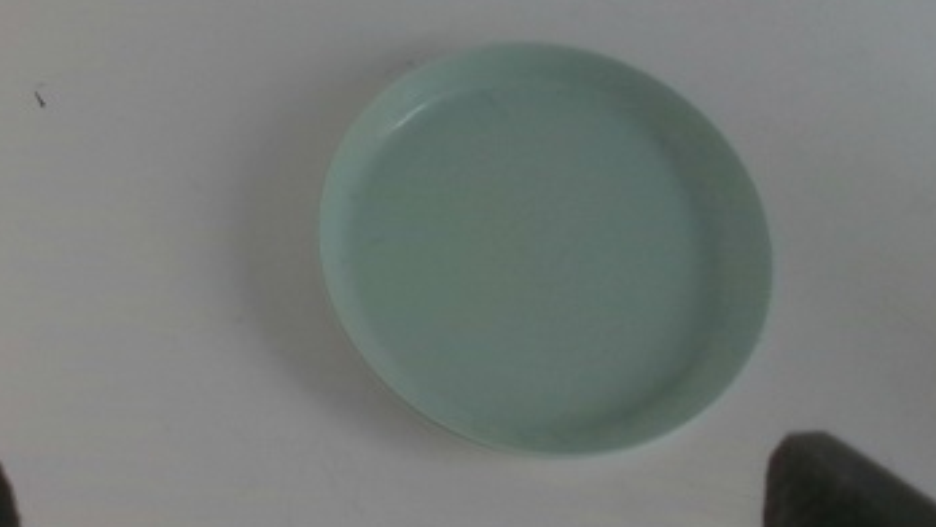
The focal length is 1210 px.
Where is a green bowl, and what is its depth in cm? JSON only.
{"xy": [544, 232], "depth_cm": 53.1}
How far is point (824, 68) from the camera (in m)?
0.583
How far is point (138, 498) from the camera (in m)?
0.461
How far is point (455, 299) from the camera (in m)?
0.504
